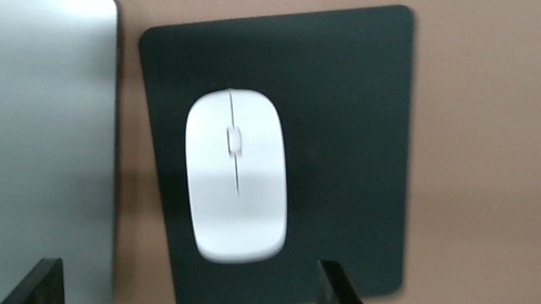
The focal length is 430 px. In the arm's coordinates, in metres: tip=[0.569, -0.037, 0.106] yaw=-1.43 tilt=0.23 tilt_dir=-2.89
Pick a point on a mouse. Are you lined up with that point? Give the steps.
Mouse: at (235, 164)
Spot straight below the gripper: (197, 154)
Error right in the image ≈ 0.023 m
Error up in the image ≈ -0.007 m
Image right, in the arm's axes = (cos(yaw), sin(yaw)) = (cos(-1.43), sin(-1.43)) = (0.140, -0.990)
Image up, in the arm's axes = (-sin(yaw), cos(yaw)) = (0.990, 0.140)
Move = error right × image right + error up × image up = 0.023 × (0.140, -0.990) + (-0.007) × (0.990, 0.140) = (-0.004, -0.024) m
Goal = tip + move = (0.569, -0.037) + (-0.004, -0.024) = (0.565, -0.061) m
Distance to move = √((-0.004)² + (-0.024)²) = 0.024 m
Lined up (within 0.02 m)? 0.024 ≥ 0.02, so no
